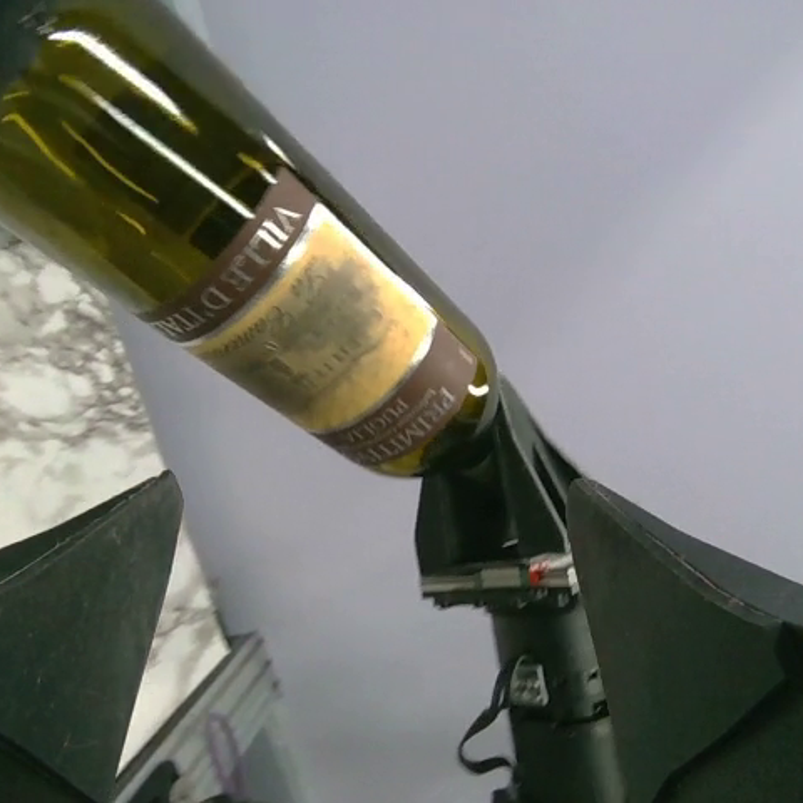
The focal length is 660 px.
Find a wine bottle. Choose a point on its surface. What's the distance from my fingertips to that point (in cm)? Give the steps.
Where the fingertips would meet: pixel (372, 493), depth ≈ 14.9 cm
Wine bottle: pixel (82, 121), depth ≈ 14.6 cm
Forward = object depth - fingertip depth = 14.6 - 14.9 = -0.3 cm
Right of the fingertips ≈ -6.5 cm
Down from the fingertips ≈ -8.4 cm
Distance = √(forward² + right² + down²) = √((-0.3)² + (-6.5)² + (-8.4)²) = 10.6 cm
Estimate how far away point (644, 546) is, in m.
0.10
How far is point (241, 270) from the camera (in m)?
0.17
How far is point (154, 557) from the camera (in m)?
0.13
